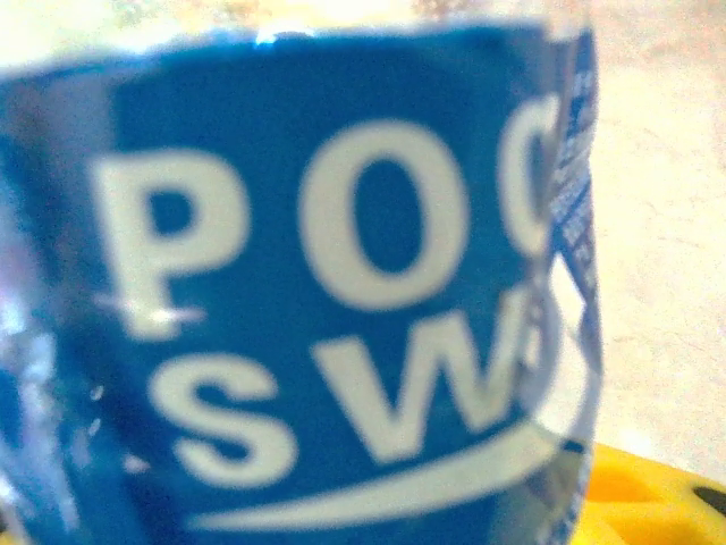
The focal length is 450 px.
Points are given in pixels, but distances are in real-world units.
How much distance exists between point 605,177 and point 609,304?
0.047m

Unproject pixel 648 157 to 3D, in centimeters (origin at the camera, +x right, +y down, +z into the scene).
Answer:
(10.2, -4.1, 15.5)

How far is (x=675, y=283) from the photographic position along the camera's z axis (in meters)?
0.157

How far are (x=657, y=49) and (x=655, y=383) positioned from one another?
0.117 m

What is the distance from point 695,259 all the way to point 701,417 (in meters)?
0.057

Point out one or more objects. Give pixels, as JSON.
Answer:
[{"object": "blue-labelled bottle", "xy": [342, 295]}]

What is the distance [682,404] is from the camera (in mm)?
160

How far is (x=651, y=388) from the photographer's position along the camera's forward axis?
0.535 feet

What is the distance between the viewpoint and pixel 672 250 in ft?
0.511

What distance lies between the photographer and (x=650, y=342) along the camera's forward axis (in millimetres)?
161

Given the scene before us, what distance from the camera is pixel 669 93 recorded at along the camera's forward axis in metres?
0.151

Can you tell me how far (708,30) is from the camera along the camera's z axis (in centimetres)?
14.5

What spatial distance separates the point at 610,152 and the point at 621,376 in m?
0.083

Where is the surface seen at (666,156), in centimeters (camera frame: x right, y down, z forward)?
(10.7, -4.1, 15.3)

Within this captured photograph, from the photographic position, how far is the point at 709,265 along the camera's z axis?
153 millimetres
